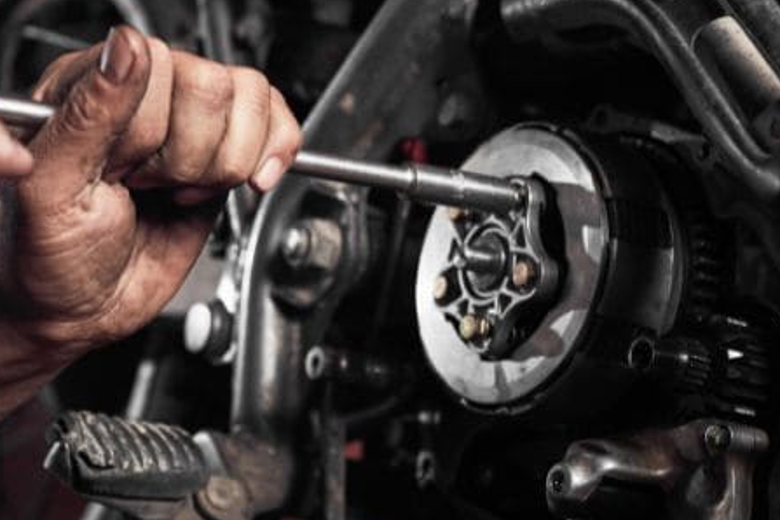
Input: Length of the circular metal plate at pixel (569, 297) (longest side)?
Output: Looks like 11.2cm.
Input: Next, the distance between the circular metal plate at pixel (569, 297) and the footpeg at pixel (157, 475).
Output: 20.4cm
